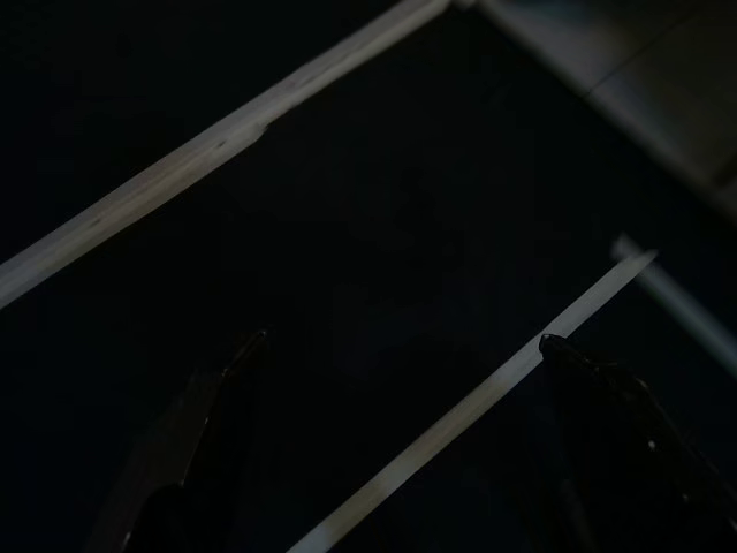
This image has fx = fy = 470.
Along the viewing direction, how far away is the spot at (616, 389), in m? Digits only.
0.082

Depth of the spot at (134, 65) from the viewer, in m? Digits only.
0.722

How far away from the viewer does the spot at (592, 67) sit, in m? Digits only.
0.777

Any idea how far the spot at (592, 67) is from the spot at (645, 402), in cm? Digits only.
85.2

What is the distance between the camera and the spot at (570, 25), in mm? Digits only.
802

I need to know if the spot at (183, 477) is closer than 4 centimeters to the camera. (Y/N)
N

